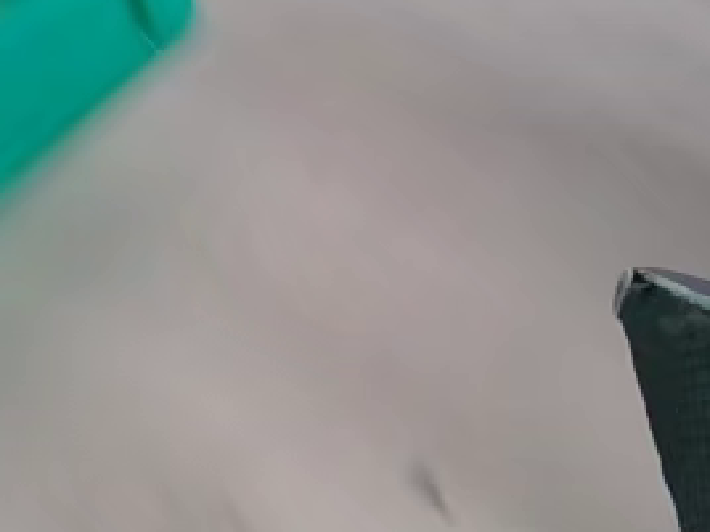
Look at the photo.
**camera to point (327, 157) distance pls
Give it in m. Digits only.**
0.23

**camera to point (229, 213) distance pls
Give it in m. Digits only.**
0.21

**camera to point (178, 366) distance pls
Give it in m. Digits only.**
0.18

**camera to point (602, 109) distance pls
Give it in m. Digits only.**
0.28

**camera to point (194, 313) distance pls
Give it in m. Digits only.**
0.19

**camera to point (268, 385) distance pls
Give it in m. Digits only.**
0.19

